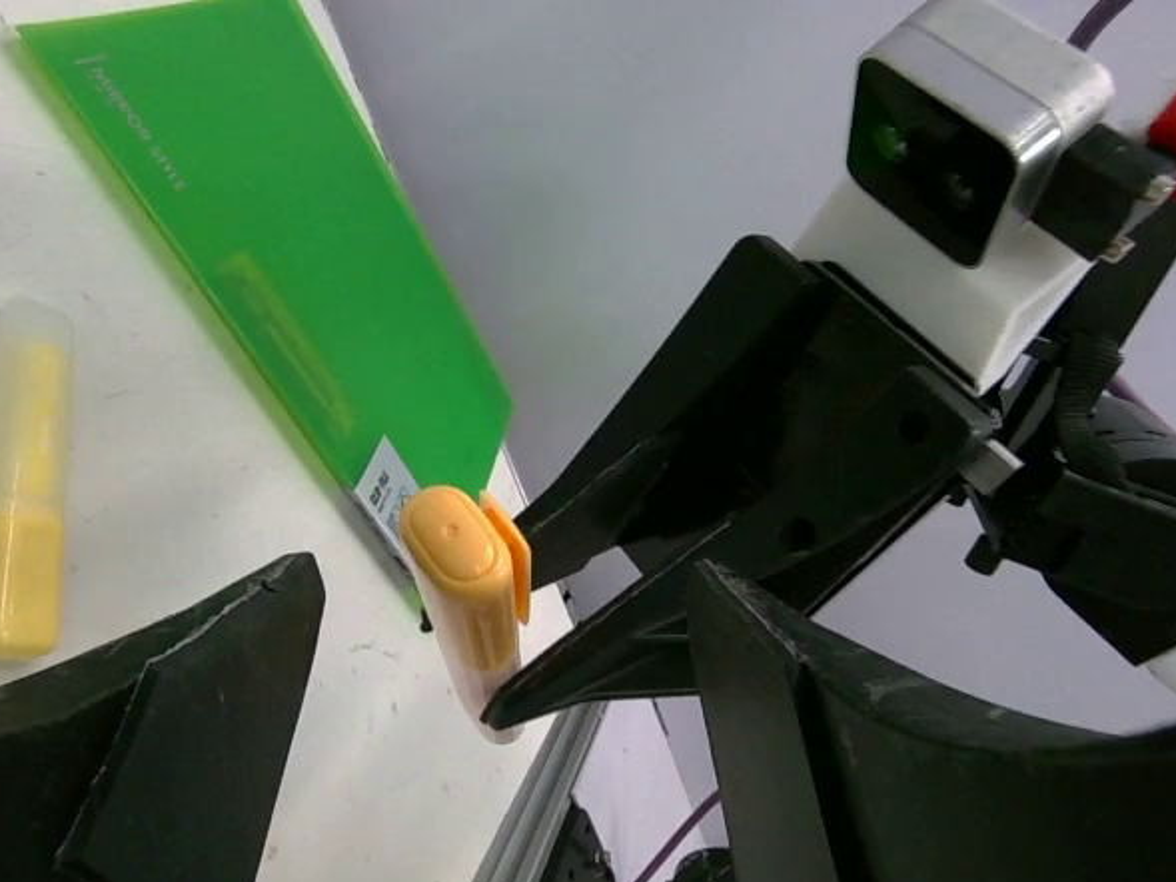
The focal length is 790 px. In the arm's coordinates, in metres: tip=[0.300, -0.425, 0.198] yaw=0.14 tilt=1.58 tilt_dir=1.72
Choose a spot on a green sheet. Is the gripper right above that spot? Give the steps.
Green sheet: pixel (266, 260)
Spot straight below the gripper: (499, 574)
Error right in the image ≈ 0.026 m, after correcting for the viewing angle (in raw pixels, the point is left of the landing spot)
Error up in the image ≈ 0.246 m
Image right, in the arm's axes = (cos(yaw), sin(yaw)) = (cos(0.14), sin(0.14)) = (0.990, 0.140)
Image up, in the arm's axes = (-sin(yaw), cos(yaw)) = (-0.140, 0.990)
Move = error right · image right + error up · image up = 0.026 · (0.990, 0.140) + 0.246 · (-0.140, 0.990) = (-0.009, 0.247) m
Target = tip + move = (0.300, -0.425) + (-0.009, 0.247) = (0.291, -0.178) m
Distance to move = √((-0.009)² + 0.247²) = 0.247 m
Lined up (within 0.02 m)? 0.247 ≥ 0.02, so no
